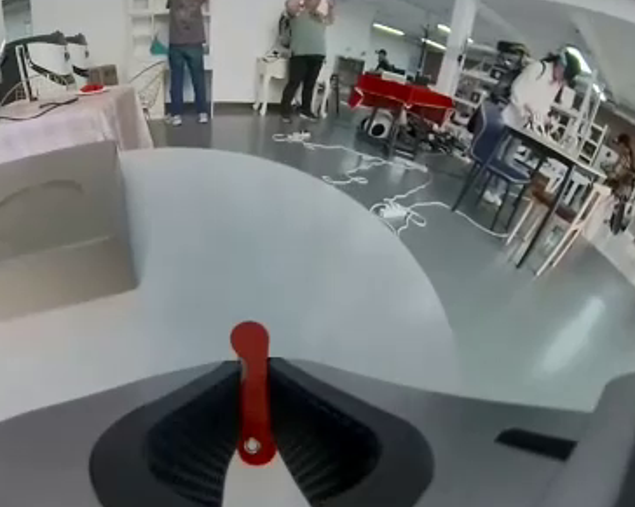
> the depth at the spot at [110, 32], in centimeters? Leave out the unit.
171.6
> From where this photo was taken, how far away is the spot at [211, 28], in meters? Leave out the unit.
2.262
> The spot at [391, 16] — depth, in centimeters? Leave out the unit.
509.3
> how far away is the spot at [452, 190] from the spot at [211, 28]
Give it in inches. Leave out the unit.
121.4
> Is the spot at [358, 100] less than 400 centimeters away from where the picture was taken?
Yes.
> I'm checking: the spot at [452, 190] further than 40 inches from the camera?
Yes.
